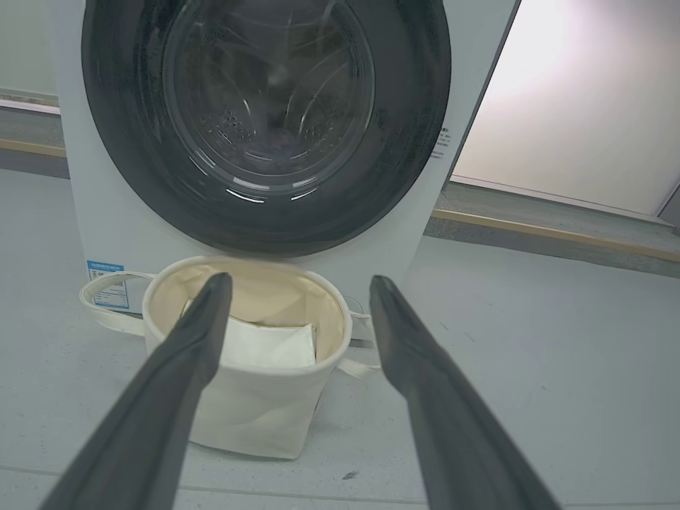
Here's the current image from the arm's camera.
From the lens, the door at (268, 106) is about 51.3 centimetres away.
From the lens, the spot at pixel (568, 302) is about 119.6 centimetres away.
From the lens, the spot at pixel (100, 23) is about 38.7 centimetres away.
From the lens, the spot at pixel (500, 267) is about 131.2 centimetres away.
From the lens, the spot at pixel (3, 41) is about 112.9 centimetres away.
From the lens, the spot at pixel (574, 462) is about 67.2 centimetres away.
